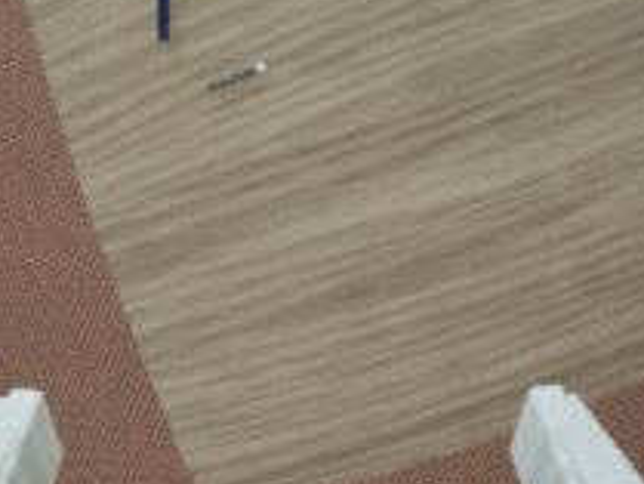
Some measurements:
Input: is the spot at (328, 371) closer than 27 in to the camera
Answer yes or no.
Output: yes
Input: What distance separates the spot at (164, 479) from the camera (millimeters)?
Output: It's 994 mm away.
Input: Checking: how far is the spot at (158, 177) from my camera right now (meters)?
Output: About 0.293 m from the camera.
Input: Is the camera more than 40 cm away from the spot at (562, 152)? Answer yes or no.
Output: no
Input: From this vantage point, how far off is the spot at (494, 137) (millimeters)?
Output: Maybe 276 mm.
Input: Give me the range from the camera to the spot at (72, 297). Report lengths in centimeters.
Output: Depth: 97.8 cm.
